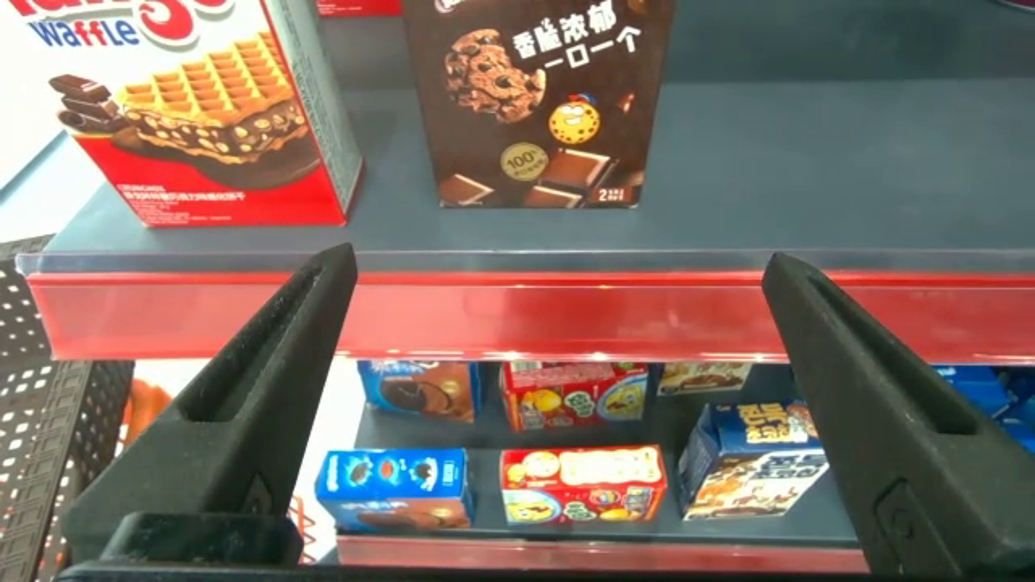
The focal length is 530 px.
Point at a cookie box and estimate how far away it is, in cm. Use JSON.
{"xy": [566, 485], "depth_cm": 47.7}
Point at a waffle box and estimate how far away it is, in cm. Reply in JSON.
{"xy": [537, 70], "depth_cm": 18.6}
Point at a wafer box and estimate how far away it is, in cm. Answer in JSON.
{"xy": [752, 461], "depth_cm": 43.6}
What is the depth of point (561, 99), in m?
0.195
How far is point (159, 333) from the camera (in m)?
0.227
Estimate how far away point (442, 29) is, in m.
0.176
